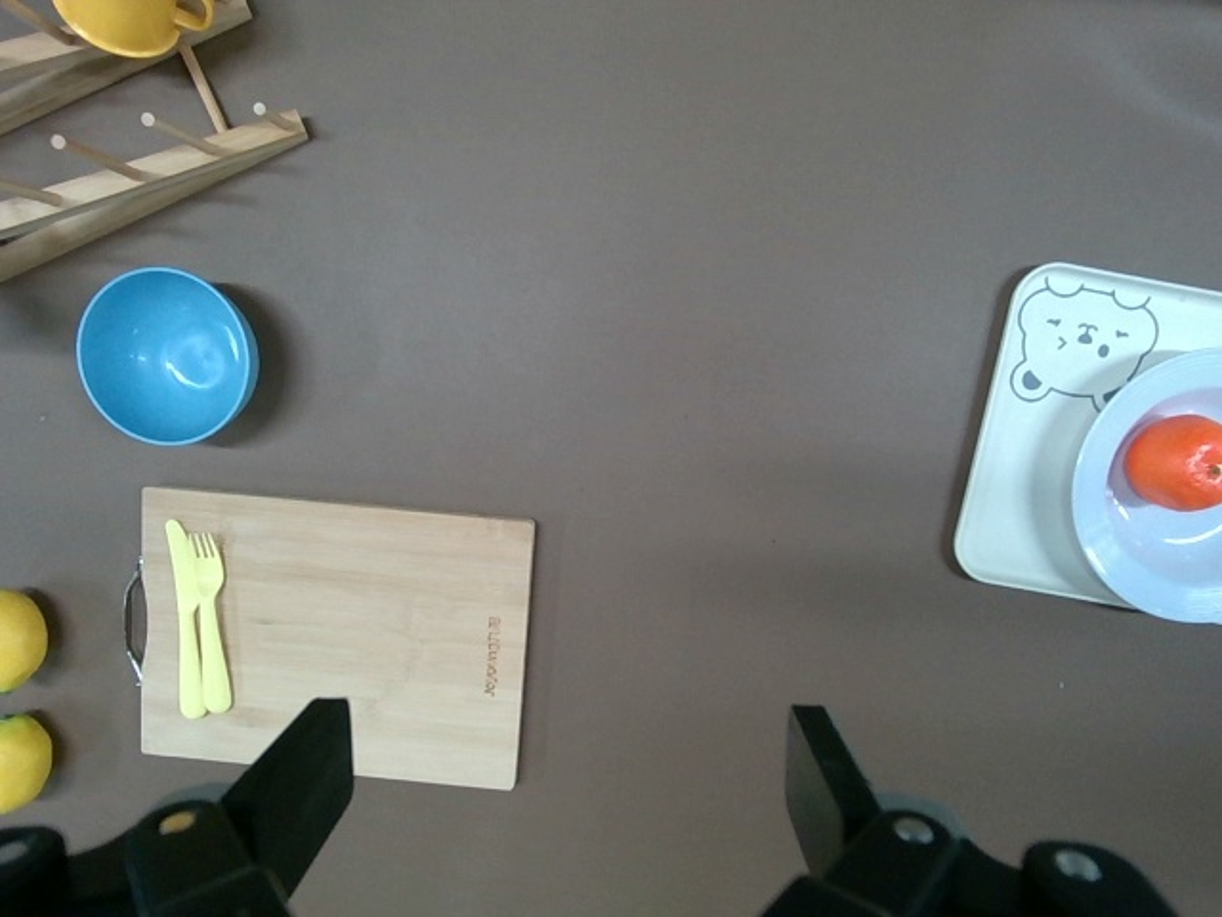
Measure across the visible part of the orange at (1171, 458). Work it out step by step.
Physical size ~ 7.0 cm
Edge pixels: (1171, 417), (1171, 509)
Size in the image = 509 - 417 = 92 px
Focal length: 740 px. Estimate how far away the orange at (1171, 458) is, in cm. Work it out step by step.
Depth = focal length * physical size / size in the image = 740 * 7.0 / 92 = 56.3 cm
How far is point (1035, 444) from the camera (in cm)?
60.6
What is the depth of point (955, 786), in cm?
64.5
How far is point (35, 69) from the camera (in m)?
0.543
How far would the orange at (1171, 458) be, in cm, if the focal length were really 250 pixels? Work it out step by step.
Depth = focal length * physical size / size in the image = 250 * 7.0 / 92 = 19.0 cm
